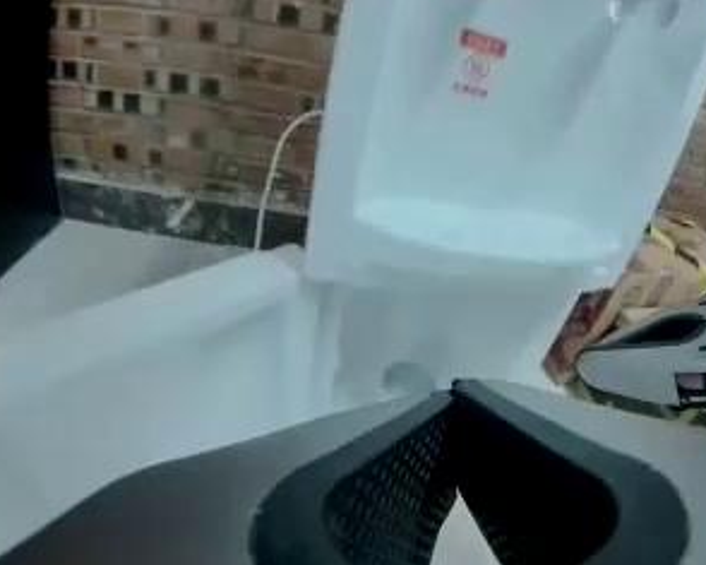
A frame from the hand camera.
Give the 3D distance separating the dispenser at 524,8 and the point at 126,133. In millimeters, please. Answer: It comes to 877 millimeters.
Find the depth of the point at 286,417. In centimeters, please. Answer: Around 38.4 centimeters.
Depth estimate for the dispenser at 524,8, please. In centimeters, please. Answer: About 16.5 centimeters from the camera.
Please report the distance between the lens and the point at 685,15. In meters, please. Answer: 0.138 meters, roughly.
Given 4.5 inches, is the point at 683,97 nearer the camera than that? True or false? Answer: false
